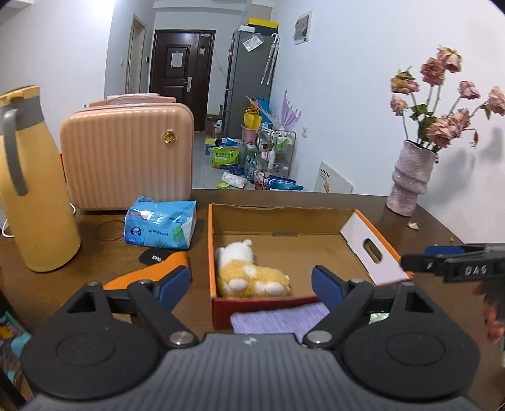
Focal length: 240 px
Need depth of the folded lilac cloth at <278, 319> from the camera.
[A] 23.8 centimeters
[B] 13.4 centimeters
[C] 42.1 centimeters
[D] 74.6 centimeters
A
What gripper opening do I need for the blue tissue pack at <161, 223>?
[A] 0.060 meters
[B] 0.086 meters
B
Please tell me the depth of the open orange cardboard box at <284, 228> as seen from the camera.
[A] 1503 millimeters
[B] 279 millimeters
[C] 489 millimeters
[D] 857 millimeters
C
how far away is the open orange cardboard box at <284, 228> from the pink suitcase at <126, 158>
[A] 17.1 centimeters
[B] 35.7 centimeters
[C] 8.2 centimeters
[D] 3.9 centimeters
B
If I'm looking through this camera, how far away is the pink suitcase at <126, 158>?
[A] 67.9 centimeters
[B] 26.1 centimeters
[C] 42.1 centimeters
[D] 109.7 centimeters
C
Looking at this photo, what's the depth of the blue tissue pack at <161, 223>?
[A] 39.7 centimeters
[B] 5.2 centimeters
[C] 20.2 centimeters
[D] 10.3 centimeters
A
